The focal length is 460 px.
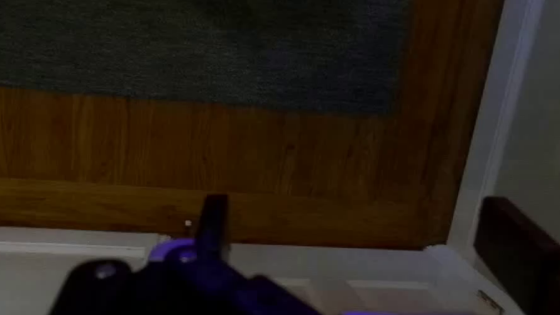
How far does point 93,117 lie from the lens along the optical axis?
1.23m

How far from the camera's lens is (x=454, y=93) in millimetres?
1405

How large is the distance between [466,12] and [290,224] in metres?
0.80

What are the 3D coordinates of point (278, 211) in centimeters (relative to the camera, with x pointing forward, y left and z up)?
(139.9, 0.5, -16.5)

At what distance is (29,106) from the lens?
1.19 metres

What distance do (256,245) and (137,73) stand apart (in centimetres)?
60.3

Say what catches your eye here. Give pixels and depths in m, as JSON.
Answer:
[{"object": "dark grey rug", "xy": [148, 30], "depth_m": 1.188}, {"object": "white baseboard", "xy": [506, 93], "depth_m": 1.339}]

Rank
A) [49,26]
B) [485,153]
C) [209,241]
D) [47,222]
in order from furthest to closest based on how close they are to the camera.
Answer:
1. [485,153]
2. [47,222]
3. [49,26]
4. [209,241]

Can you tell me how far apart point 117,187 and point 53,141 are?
0.675ft

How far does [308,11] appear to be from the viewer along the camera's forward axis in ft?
4.11

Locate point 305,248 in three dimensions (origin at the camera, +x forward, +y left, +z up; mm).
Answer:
(1417, -79, -281)

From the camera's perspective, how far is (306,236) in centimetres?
143.6

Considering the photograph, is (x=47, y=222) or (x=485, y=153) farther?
(x=485, y=153)

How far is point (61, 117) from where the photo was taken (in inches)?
47.65

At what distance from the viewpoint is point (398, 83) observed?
136.2 cm

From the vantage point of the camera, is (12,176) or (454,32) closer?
(12,176)

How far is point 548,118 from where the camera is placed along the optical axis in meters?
1.20

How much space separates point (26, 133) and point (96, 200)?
9.92 inches
